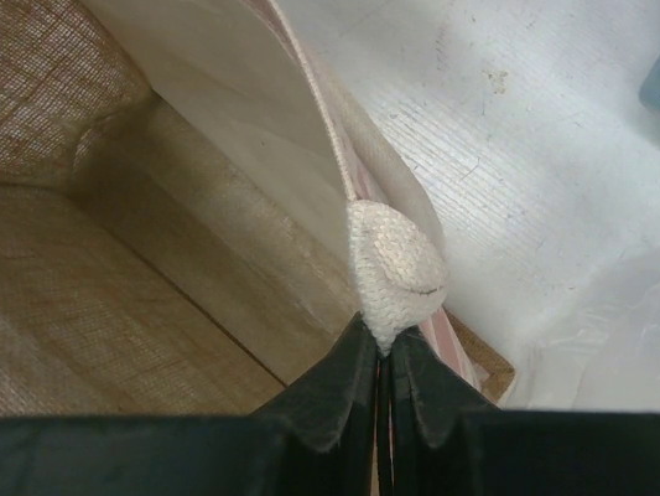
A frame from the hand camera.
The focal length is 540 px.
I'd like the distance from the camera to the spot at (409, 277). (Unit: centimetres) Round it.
Roughly 13 cm from the viewpoint.

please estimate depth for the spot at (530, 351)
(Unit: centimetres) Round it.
35 cm, roughly.

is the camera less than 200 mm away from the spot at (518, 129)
no

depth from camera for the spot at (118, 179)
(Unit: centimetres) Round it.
Somewhere near 41 cm.

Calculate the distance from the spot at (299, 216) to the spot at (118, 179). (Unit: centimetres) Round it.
Approximately 14 cm.

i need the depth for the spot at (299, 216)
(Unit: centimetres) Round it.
Approximately 38 cm.

